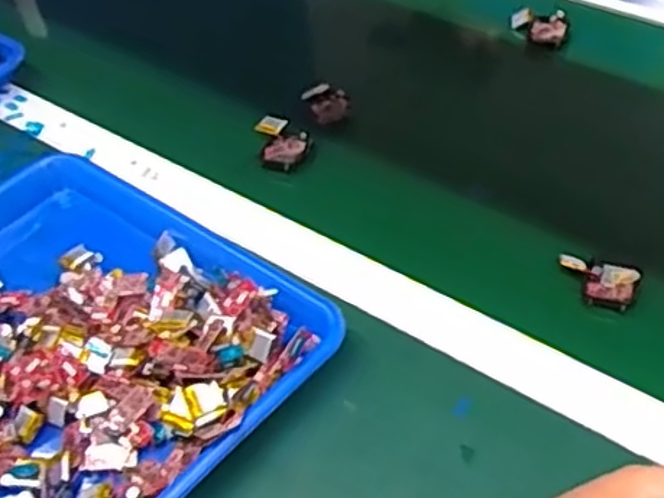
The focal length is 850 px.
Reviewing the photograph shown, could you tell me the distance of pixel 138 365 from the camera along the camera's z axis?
55.6cm

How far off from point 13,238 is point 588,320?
45.2cm

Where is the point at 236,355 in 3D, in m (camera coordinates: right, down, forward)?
(-0.060, 0.068, 0.543)

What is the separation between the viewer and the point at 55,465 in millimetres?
521

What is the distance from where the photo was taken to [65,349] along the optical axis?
1.828ft

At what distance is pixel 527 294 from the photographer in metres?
0.59

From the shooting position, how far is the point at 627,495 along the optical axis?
1.271 feet

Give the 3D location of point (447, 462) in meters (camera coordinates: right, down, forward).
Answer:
(0.070, 0.129, 0.496)

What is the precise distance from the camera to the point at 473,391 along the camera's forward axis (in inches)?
20.51

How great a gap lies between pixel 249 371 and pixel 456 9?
0.68 meters

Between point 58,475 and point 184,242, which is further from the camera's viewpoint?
point 184,242

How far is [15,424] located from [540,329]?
0.35 metres

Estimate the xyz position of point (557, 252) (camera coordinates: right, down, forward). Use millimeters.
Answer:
(164, 3, 600)

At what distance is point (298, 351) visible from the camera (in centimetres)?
53.6

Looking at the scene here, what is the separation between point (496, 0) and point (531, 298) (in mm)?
600

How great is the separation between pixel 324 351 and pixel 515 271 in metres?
0.16

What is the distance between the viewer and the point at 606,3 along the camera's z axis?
0.83 metres

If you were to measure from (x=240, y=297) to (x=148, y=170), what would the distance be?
212 mm

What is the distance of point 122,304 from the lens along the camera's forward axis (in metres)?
0.60

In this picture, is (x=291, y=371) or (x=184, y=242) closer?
(x=291, y=371)
